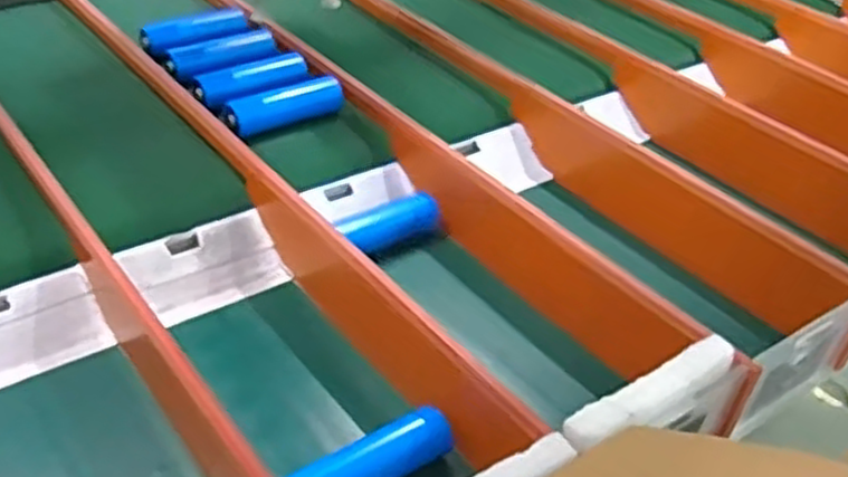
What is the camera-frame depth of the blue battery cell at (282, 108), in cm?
92.0
